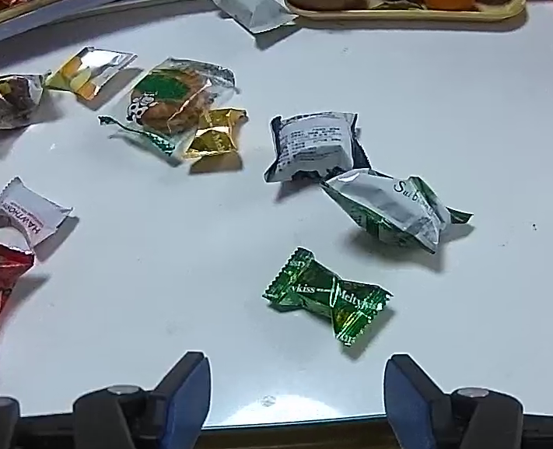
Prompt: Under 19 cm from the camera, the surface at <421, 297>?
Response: no

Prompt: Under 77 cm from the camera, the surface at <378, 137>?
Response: yes

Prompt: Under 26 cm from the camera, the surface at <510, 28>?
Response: no

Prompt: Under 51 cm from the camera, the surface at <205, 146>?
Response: yes

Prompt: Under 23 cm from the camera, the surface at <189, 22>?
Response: no

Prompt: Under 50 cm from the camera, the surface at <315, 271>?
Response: yes

